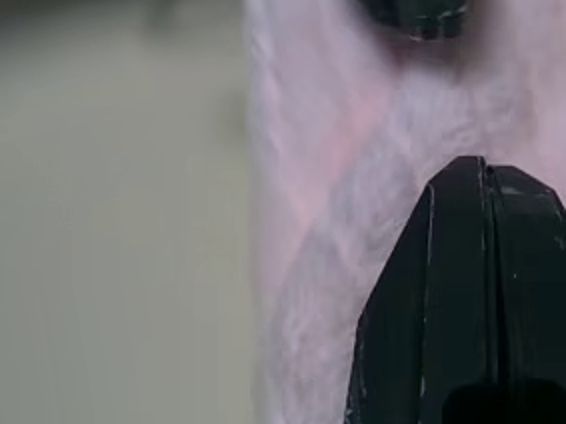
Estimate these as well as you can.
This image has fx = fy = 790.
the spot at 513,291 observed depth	3.5 inches
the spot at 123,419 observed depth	6.5 inches
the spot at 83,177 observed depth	8.7 inches
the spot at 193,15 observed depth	10.9 inches
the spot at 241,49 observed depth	10.0 inches
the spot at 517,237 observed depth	3.9 inches
